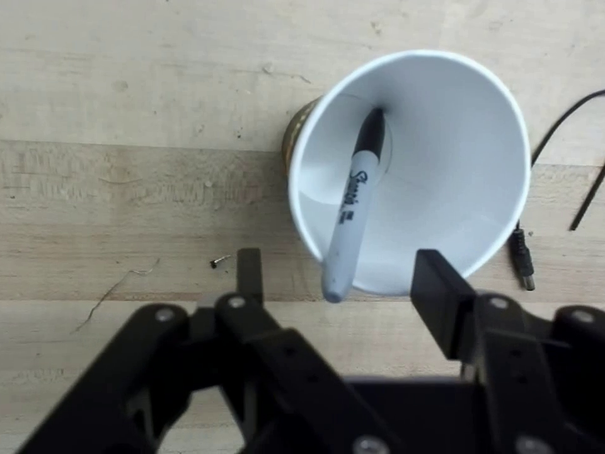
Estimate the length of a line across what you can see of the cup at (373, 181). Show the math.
Physical size ~ 8.7 cm
Edges: (290, 207), (526, 135)
Apparent size = sqrt((526 - 290)**2 + (207 - 135)**2) = 247 px
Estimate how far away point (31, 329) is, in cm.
27.7
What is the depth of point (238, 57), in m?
0.25
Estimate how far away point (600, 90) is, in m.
0.28
